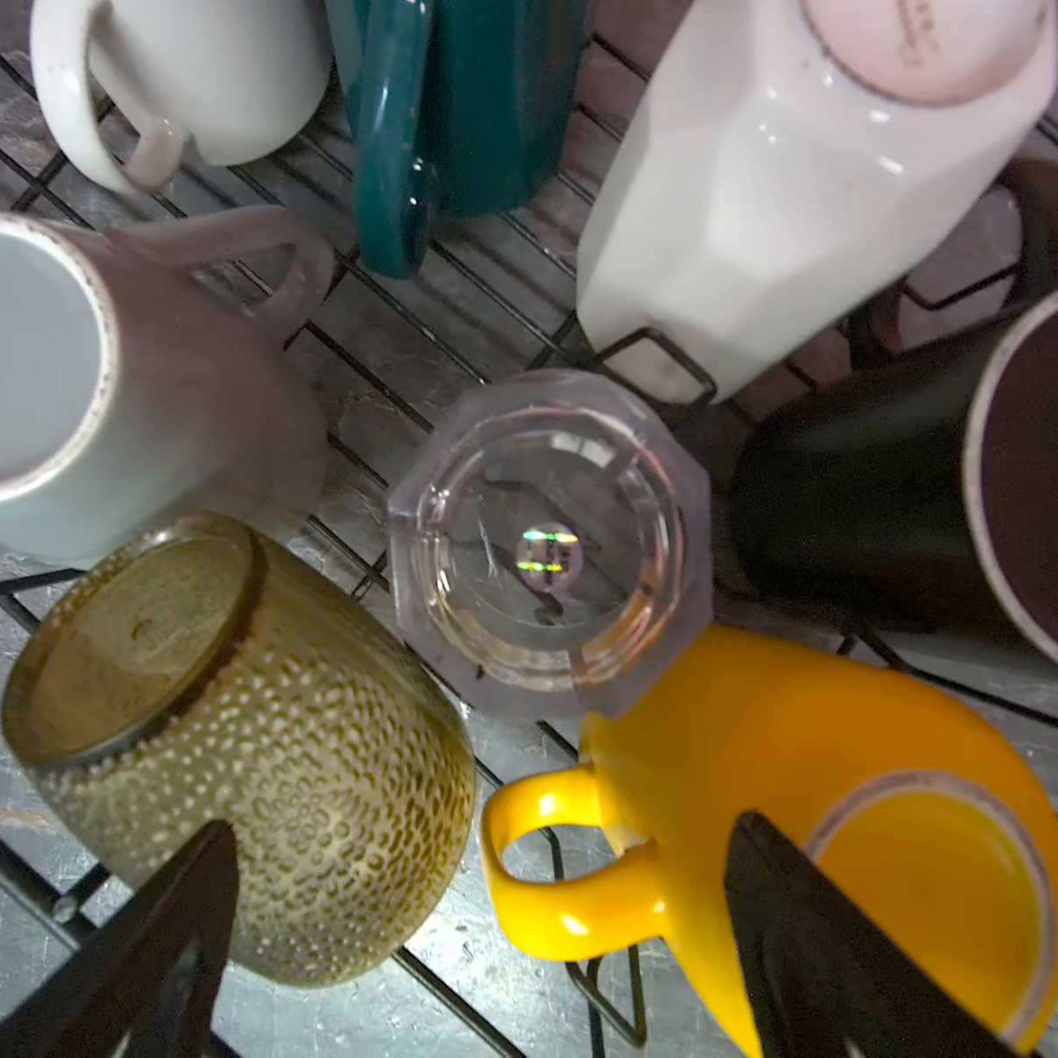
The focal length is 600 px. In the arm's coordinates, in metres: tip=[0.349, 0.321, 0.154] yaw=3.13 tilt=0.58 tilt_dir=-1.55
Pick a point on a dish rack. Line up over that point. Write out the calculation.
Dish rack: at (53, 901)
Spot straight below the gripper: (471, 795)
Gap right in the picture ≈ -0.081 m
Gap up in the picture ≈ -0.017 m
Picture right, in the arm's axes = (cos(yaw), sin(yaw)) = (cos(3.13), sin(3.13)) = (-1.000, 0.012)
Picture up, in the arm's axes = (-sin(yaw), cos(yaw)) = (-0.012, -1.000)
Move = gap right × picture right + gap up × picture up = -0.081 × (-1.000, 0.012) + (-0.017) × (-0.012, -1.000) = (0.081, 0.016) m
New position = tip + move = (0.349, 0.321) + (0.081, 0.016) = (0.430, 0.337) m
Length of the move = √(0.081² + 0.016²) = 0.083 m
Lined up already (within 0.02 m)? 0.083 ≥ 0.02, so no
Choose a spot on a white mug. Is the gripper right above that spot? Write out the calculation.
White mug: at (212, 71)
Spot straight below the gripper: (471, 795)
Gap right in the picture ≈ -0.078 m
Gap up in the picture ≈ 0.183 m
Picture right, in the arm's axes = (cos(yaw), sin(yaw)) = (cos(3.13), sin(3.13)) = (-1.000, 0.012)
Picture up, in the arm's axes = (-sin(yaw), cos(yaw)) = (-0.012, -1.000)
Move = gap right × picture right + gap up × picture up = -0.078 × (-1.000, 0.012) + 0.183 × (-0.012, -1.000) = (0.076, -0.184) m
New position = tip + move = (0.349, 0.321) + (0.076, -0.184) = (0.425, 0.137) m
Length of the move = √(0.076² + (-0.184)²) = 0.199 m
Lined up (within 0.02 m)? 0.199 ≥ 0.02, so no
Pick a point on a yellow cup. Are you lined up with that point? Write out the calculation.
Yellow cup: at (781, 729)
Spot straight below the gripper: (471, 795)
Gap right in the picture ≈ 0.061 m
Gap up in the picture ≈ 0.013 m
Picture right, in the arm's axes = (cos(yaw), sin(yaw)) = (cos(3.13), sin(3.13)) = (-1.000, 0.012)
Picture up, in the arm's axes = (-sin(yaw), cos(yaw)) = (-0.012, -1.000)
Move = gap right × picture right + gap up × picture up = 0.061 × (-1.000, 0.012) + 0.013 × (-0.012, -1.000) = (-0.061, -0.012) m
New position = tip + move = (0.349, 0.321) + (-0.061, -0.012) = (0.288, 0.309) m
Length of the move = √((-0.061)² + (-0.012)²) = 0.062 m
Lined up (within 0.02 m)? 0.062 ≥ 0.02, so no
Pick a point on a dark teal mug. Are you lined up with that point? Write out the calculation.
Dark teal mug: at (458, 75)
Spot straight below the gripper: (471, 795)
Gap right in the picture ≈ -0.003 m
Gap up in the picture ≈ 0.162 m
Picture right, in the arm's axes = (cos(yaw), sin(yaw)) = (cos(3.13), sin(3.13)) = (-1.000, 0.012)
Picture up, in the arm's axes = (-sin(yaw), cos(yaw)) = (-0.012, -1.000)
Move = gap right × picture right + gap up × picture up = -0.003 × (-1.000, 0.012) + 0.162 × (-0.012, -1.000) = (0.001, -0.162) m
New position = tip + move = (0.349, 0.321) + (0.001, -0.162) = (0.350, 0.159) m
Length of the move = √(0.001² + (-0.162)²) = 0.162 m
Lined up (within 0.02 m)? 0.162 ≥ 0.02, so no
